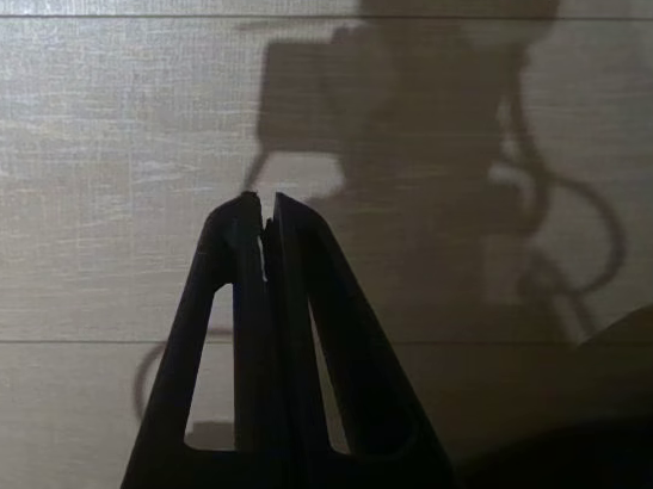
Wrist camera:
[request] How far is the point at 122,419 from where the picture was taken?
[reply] 490 mm, roughly.
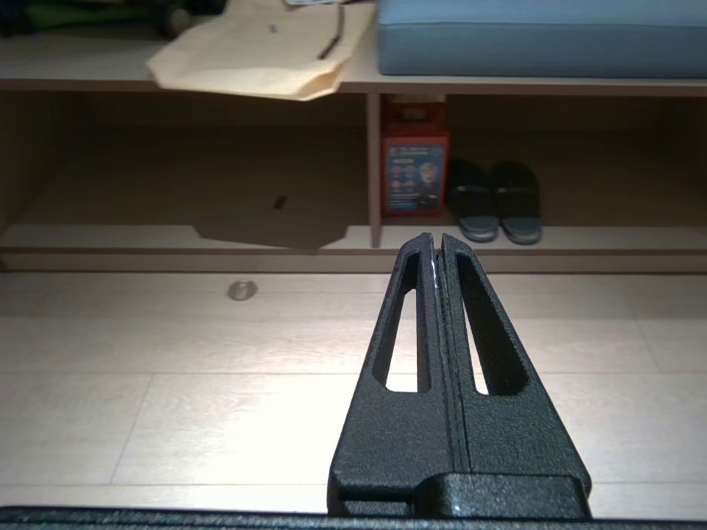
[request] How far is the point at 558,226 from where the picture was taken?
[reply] 1007 mm, roughly.
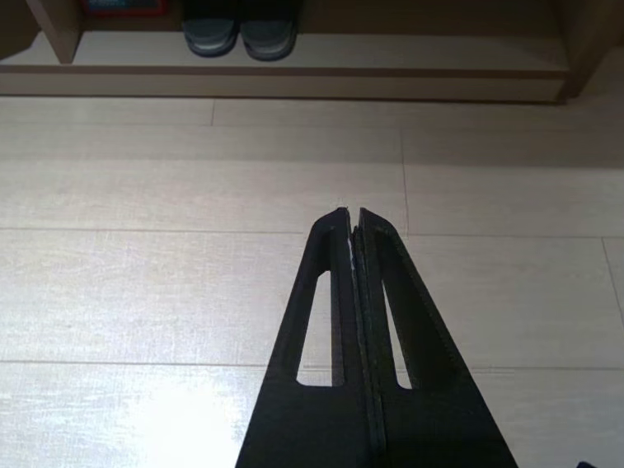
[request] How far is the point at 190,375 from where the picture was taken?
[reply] 683 mm, roughly.
